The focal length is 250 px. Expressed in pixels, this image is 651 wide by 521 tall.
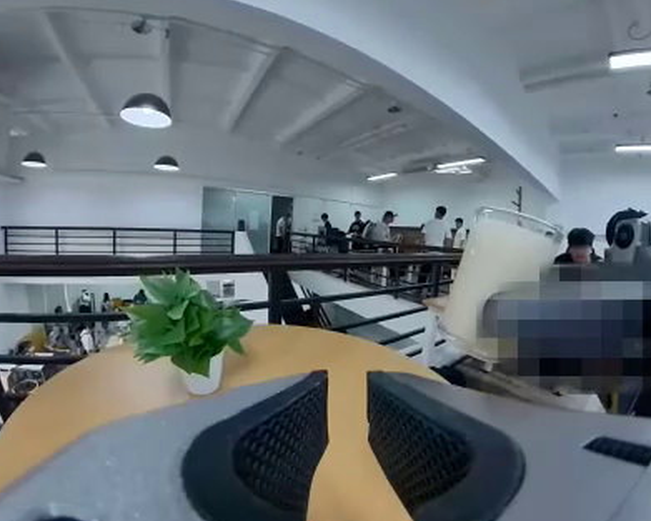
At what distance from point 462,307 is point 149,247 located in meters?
6.31

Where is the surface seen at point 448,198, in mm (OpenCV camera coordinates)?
(3037, -1522, 5670)

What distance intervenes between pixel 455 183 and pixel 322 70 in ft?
13.49

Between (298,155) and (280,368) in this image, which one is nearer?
(280,368)

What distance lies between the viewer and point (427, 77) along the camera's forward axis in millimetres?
1469

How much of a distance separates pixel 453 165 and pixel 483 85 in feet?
11.46

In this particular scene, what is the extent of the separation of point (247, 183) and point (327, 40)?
208.44 inches

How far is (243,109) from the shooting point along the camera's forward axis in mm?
4565

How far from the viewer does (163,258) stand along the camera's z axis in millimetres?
913

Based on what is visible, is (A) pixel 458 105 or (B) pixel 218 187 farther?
(B) pixel 218 187

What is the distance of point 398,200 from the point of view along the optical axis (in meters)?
6.24

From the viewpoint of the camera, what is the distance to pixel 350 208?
249.54 inches

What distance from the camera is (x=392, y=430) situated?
86 mm

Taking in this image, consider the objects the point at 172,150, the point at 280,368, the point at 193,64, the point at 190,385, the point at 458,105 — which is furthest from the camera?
the point at 172,150

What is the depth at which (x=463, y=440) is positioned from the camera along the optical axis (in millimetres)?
54

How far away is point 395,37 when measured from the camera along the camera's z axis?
1.29 metres

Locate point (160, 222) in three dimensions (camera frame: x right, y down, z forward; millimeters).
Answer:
(-3704, -826, 5111)

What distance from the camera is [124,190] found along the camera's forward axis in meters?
4.60

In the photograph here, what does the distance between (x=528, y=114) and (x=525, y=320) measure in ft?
14.91

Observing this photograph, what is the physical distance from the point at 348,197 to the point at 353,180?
0.53 meters

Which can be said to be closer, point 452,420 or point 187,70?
point 452,420

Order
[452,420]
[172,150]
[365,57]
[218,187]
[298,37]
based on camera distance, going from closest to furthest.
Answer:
[452,420], [298,37], [365,57], [172,150], [218,187]

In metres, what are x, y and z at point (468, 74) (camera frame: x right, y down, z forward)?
(1.323, -1.758, 1.797)
